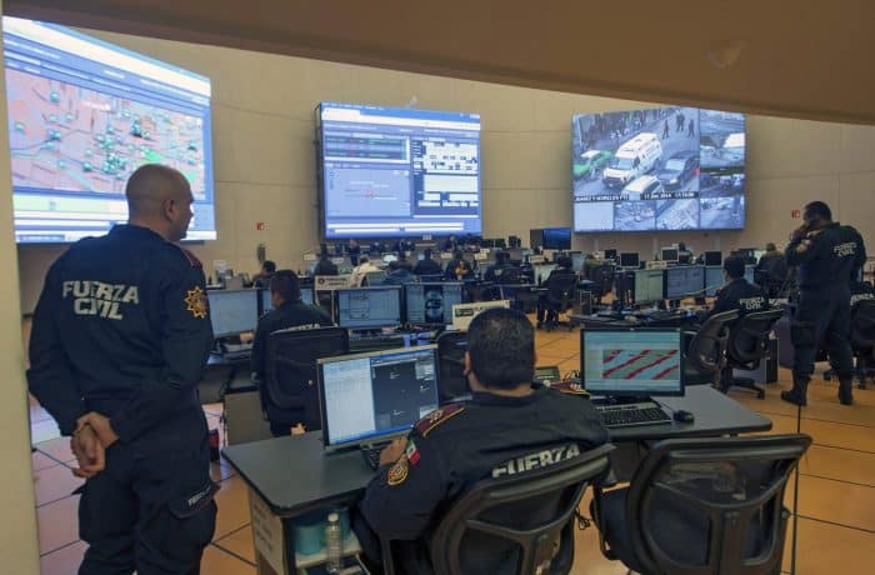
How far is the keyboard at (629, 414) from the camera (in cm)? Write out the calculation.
Edges: (601, 417), (666, 412)
Physical size ≈ 28.7 cm
Apparent size = √((666 - 601)² + (417 - 412)²) = 65 px
Focal length ≈ 580 px
Depth = focal length · physical size / apparent size = 580 · 28.7 / 65 = 256.1 cm
